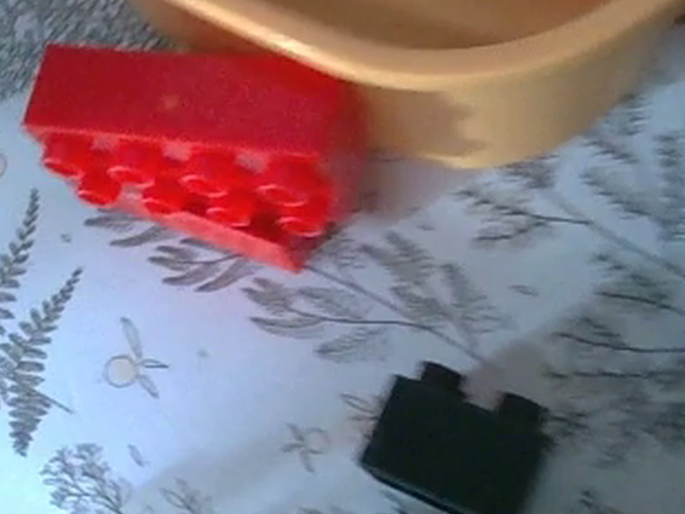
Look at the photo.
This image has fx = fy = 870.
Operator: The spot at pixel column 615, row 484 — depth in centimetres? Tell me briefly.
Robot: 18.3 cm, roughly.
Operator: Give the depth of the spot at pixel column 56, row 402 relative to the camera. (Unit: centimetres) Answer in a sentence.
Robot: It's about 20.9 cm away.
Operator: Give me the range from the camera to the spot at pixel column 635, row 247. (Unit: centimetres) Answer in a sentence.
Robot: The camera is 19.9 cm from the spot at pixel column 635, row 247.
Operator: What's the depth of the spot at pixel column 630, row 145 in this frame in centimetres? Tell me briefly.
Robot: 20.7 cm from the camera.
